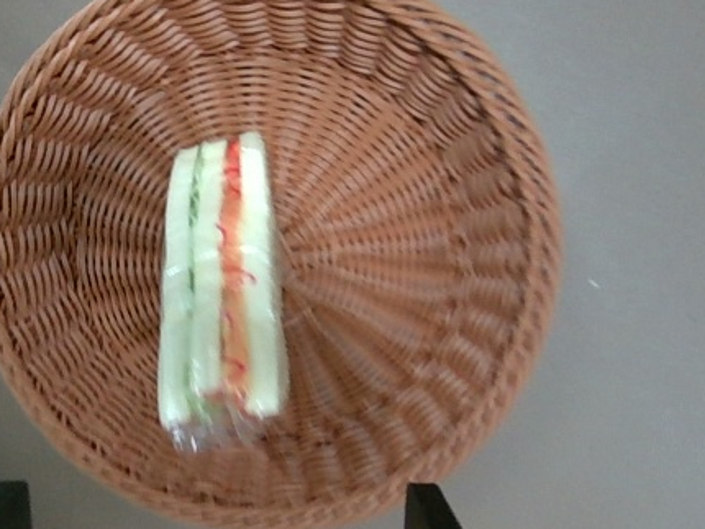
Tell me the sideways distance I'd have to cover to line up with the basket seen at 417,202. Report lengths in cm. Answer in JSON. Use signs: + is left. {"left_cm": -9.2}
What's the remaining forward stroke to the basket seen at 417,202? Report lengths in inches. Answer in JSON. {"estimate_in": 7.5}
